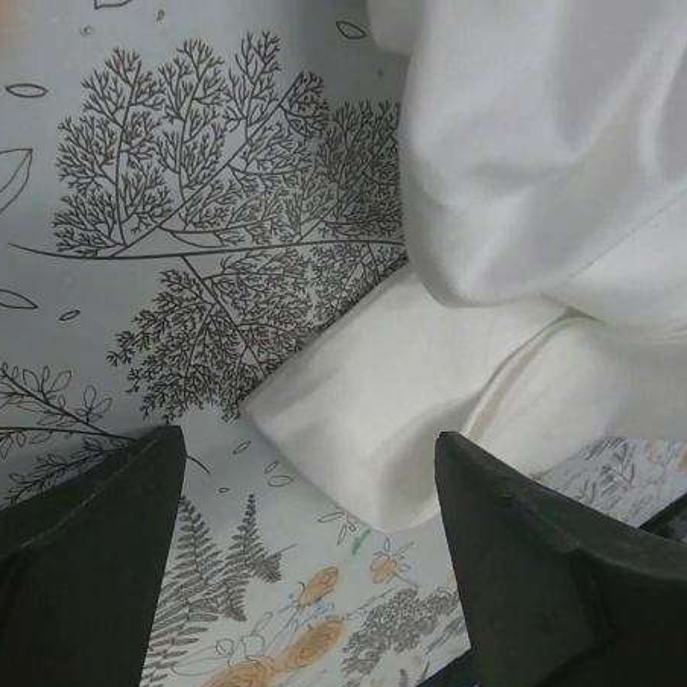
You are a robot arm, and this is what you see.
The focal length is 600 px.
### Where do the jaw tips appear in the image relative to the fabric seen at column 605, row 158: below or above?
below

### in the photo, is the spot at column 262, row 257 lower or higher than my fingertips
higher

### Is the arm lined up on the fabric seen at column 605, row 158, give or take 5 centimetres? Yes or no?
no

